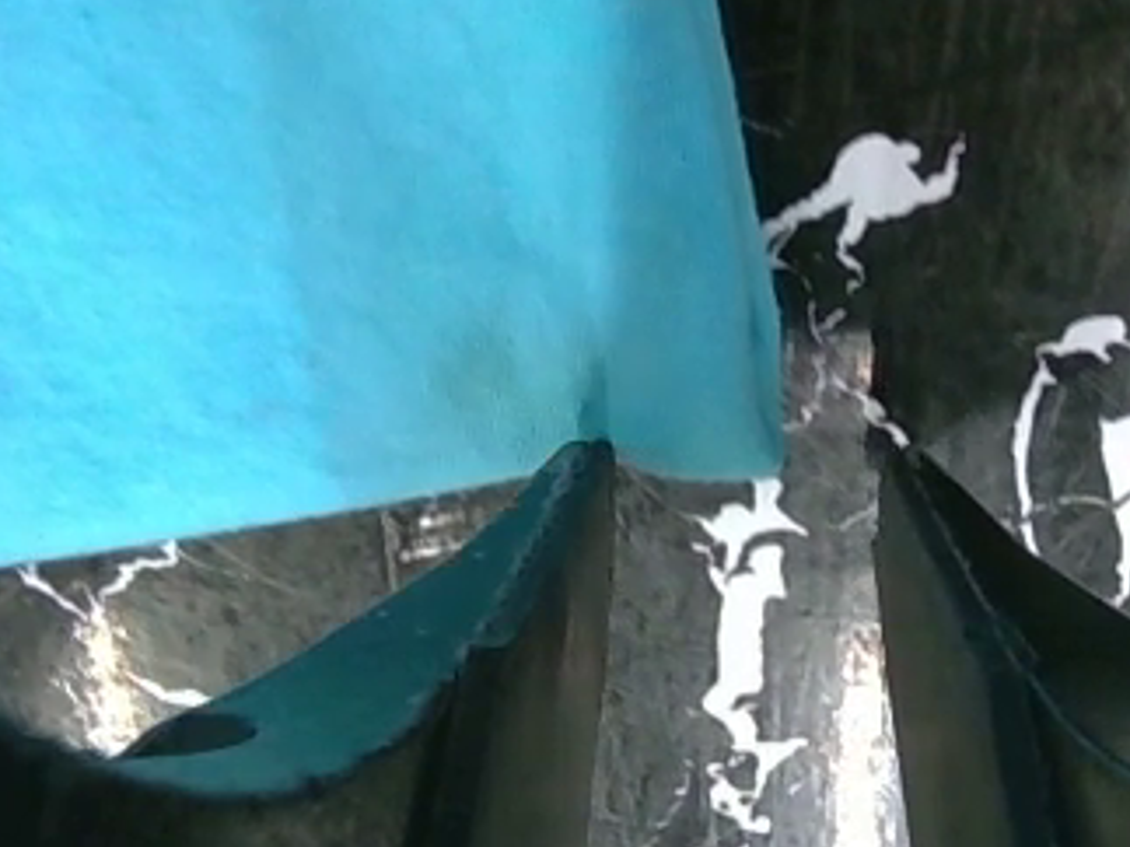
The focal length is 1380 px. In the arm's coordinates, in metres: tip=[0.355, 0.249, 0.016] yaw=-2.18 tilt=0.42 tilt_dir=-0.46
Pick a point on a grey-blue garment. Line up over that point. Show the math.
Grey-blue garment: at (176, 92)
Spot straight below the gripper: (742, 456)
Offset right in the image ≈ -0.056 m
Offset up in the image ≈ 0.043 m
Image right, in the arm's axes = (cos(yaw), sin(yaw)) = (cos(-2.18), sin(-2.18)) = (-0.572, -0.820)
Image up, in the arm's axes = (-sin(yaw), cos(yaw)) = (0.820, -0.572)
Move = offset right × image right + offset up × image up = -0.056 × (-0.572, -0.820) + 0.043 × (0.820, -0.572) = (0.067, 0.021) m
Target = tip + move = (0.355, 0.249) + (0.067, 0.021) = (0.422, 0.270) m
Distance to move = √(0.067² + 0.021²) = 0.070 m
Lined up to begin with (within 0.02 m)? 0.070 ≥ 0.02, so no
